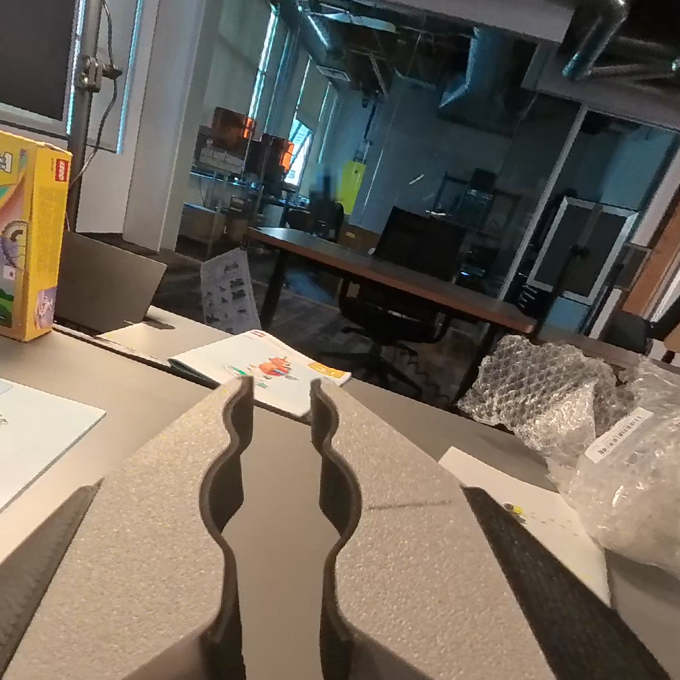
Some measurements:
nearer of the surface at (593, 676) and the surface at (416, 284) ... The surface at (593, 676)
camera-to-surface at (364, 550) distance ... 7.9 cm
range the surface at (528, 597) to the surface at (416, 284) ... 217.6 cm
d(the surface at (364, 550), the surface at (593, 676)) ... 3.3 cm
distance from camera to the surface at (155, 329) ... 54.2 cm
